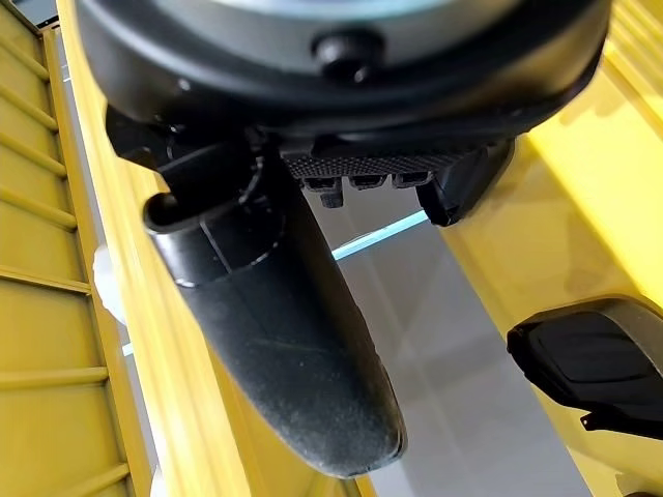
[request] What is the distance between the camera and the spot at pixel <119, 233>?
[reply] Roughly 229 millimeters.
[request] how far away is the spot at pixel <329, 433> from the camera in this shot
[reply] Close to 71 millimeters.
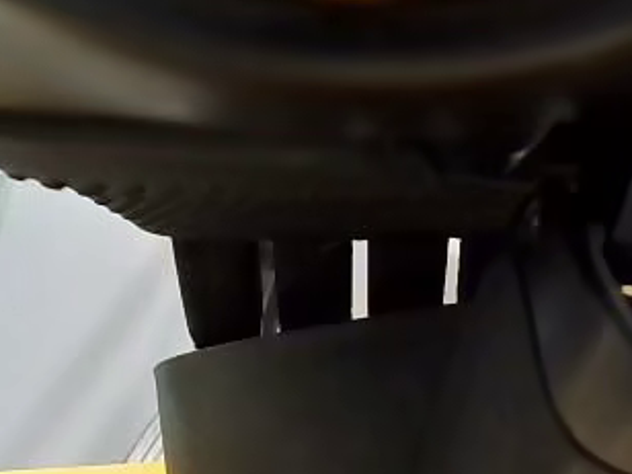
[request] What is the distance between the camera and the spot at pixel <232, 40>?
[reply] Roughly 54 millimeters.
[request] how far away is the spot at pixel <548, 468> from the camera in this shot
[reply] Close to 57 millimeters.
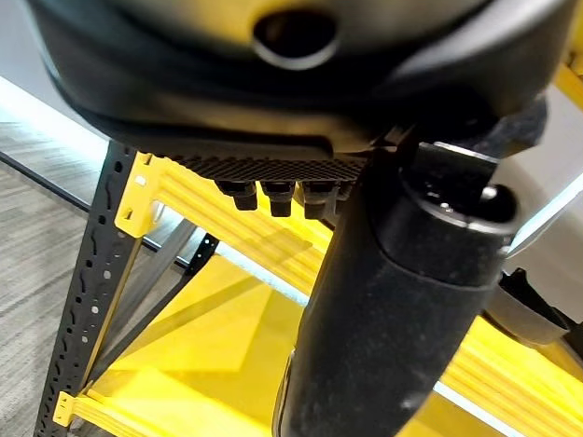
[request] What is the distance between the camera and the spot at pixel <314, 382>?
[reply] Roughly 82 millimeters.
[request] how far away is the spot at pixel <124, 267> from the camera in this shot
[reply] Close to 350 millimeters.
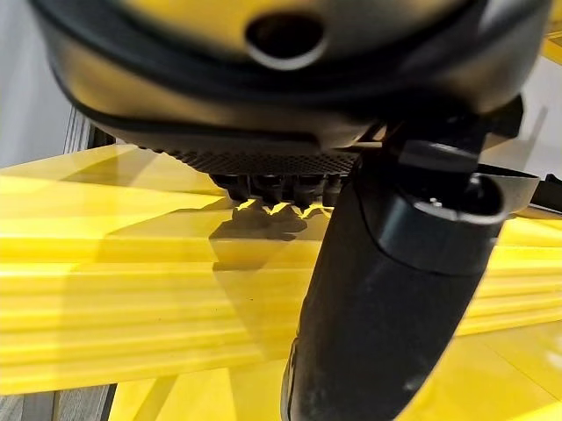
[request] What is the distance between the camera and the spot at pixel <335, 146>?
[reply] Roughly 65 millimeters.
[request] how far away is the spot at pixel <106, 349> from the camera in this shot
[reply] Close to 110 millimeters.
